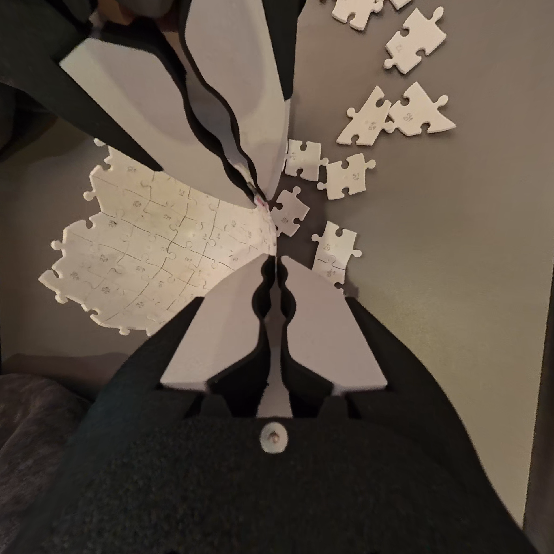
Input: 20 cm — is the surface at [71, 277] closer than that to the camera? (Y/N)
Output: Y
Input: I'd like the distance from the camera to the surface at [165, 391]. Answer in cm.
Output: 6.1 cm
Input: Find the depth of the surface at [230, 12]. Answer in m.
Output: 0.070 m
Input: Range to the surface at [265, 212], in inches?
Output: 5.4 in
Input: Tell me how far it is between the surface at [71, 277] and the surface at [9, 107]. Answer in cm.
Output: 27.5 cm
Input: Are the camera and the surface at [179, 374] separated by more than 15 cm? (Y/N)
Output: N
